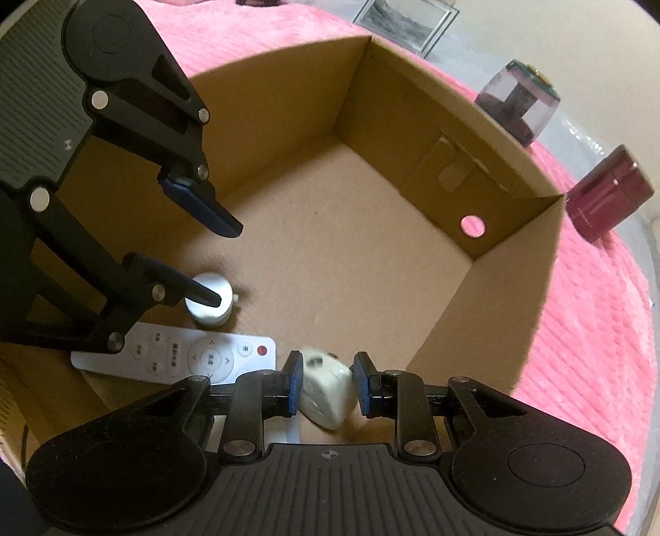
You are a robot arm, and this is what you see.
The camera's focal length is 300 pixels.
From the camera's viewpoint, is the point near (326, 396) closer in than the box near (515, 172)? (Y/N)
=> Y.
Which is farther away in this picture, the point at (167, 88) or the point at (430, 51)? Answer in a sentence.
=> Comparing the point at (167, 88) with the point at (430, 51), the object at greater depth is the point at (430, 51).
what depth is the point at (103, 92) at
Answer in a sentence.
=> Along the camera's viewing axis, the point at (103, 92) is 69 mm out.
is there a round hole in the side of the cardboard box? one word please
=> yes
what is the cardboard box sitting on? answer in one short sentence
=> the cardboard box is on a pink textured cloth.
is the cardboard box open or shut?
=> open
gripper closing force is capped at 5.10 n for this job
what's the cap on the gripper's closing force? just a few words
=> 5.10 n
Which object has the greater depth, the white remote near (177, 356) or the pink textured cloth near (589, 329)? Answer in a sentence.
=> Of the white remote near (177, 356) and the pink textured cloth near (589, 329), the more remote from the camera is the pink textured cloth.
